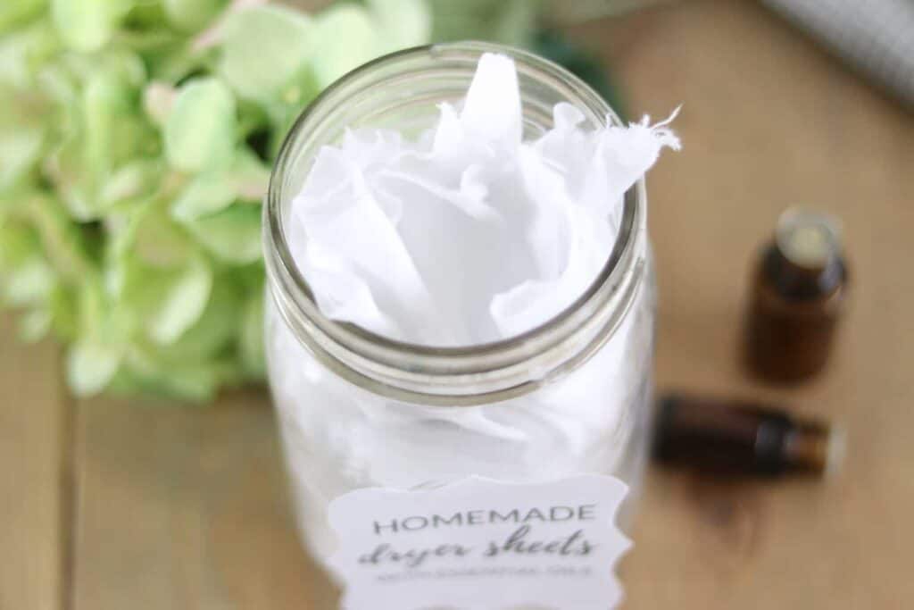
Is the camera closer to the jar rim than to point column 192, row 466? (Y/N)
Answer:
Y
How far from the camera would you say the amber glass bottle near column 796, row 297 is? Tell me briefly.
Answer:
Close to 49.0 centimetres.
Could you estimate how far point column 811, row 16 is from the camera? Tell me briefly.
Answer:
It's roughly 54.6 centimetres from the lens.
